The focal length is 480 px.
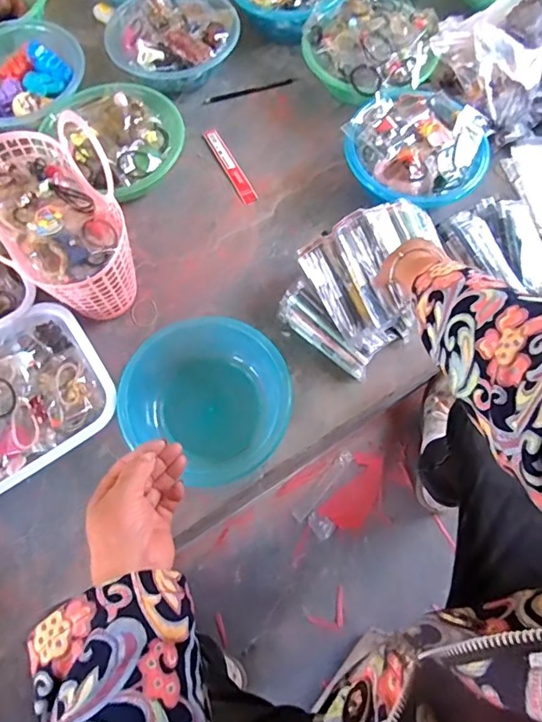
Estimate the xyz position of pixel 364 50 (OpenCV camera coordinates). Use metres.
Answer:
(0.161, -0.534, 0.824)

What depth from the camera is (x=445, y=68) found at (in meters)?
0.89

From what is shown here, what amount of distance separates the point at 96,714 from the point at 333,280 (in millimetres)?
543

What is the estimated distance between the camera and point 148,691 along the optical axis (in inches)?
11.85

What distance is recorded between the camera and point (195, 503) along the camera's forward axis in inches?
26.19

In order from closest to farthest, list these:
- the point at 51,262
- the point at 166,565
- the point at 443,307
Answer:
1. the point at 166,565
2. the point at 443,307
3. the point at 51,262

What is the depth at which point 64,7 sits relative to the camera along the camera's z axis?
1.04 meters

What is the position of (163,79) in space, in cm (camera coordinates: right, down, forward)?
(-19.4, -50.6, 86.3)

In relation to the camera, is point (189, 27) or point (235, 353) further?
point (189, 27)

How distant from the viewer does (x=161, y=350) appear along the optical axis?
656 millimetres

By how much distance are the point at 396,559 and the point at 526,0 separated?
985 mm

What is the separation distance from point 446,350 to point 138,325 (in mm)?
492

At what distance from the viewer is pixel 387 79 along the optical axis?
0.83m

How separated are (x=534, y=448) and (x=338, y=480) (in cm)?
59.1

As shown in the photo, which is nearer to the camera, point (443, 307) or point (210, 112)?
point (443, 307)

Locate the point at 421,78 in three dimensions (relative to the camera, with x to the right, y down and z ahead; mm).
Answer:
(265, -497, 843)

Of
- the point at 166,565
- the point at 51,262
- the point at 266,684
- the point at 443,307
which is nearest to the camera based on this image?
the point at 166,565

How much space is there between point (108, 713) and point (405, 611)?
601 mm

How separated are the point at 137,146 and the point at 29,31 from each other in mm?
345

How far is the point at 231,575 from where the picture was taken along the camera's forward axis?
2.619ft

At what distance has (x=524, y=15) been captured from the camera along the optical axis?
2.716ft

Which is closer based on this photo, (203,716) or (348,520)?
(203,716)

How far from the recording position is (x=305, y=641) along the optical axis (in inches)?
30.04
